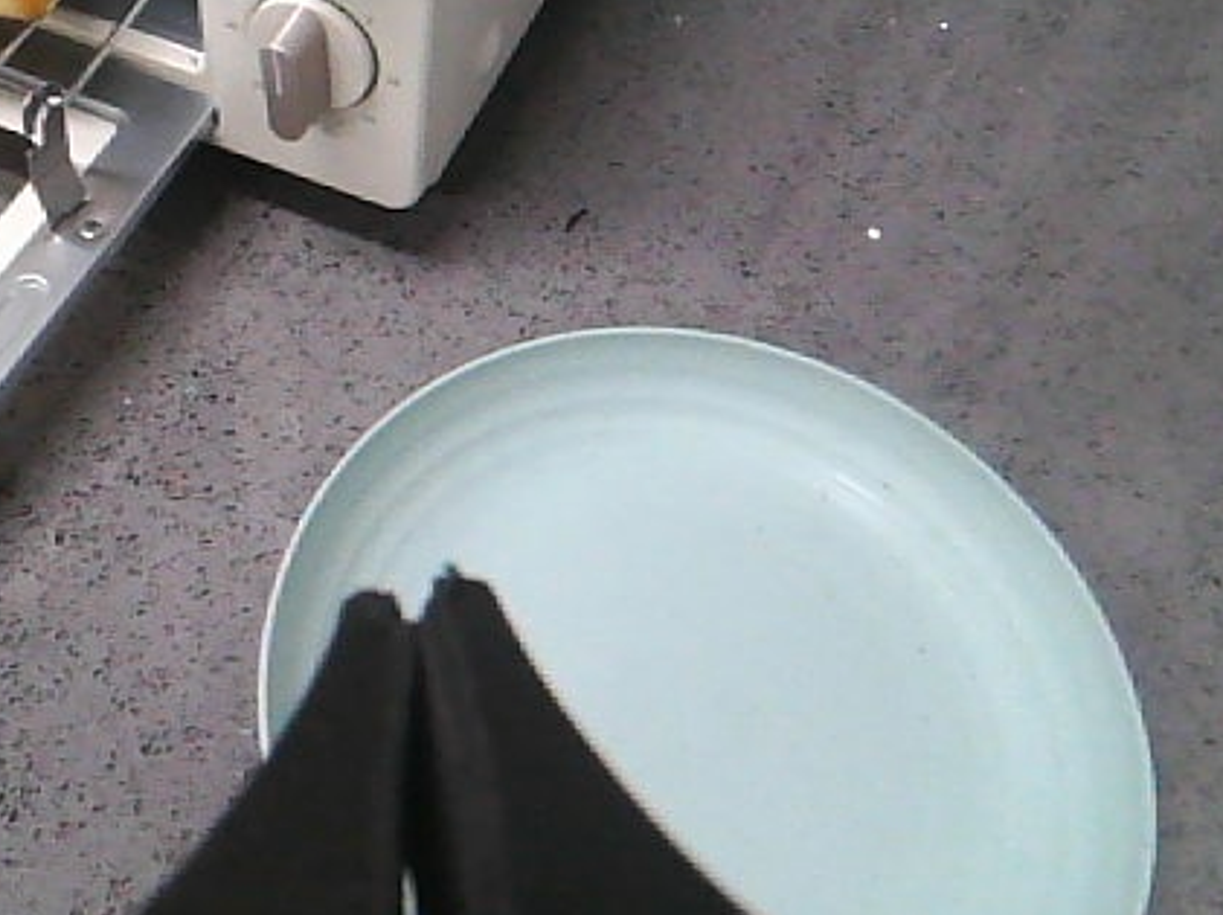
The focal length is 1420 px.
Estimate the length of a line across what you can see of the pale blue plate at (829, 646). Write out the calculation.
Physical size ≈ 19.5 cm
Edge pixels: (341, 467), (1156, 822)
Size in pixels = √((1156 − 341)² + (822 − 467)²) = 889 px
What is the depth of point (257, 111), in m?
0.394
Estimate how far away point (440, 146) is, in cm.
39.6
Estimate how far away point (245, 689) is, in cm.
33.9
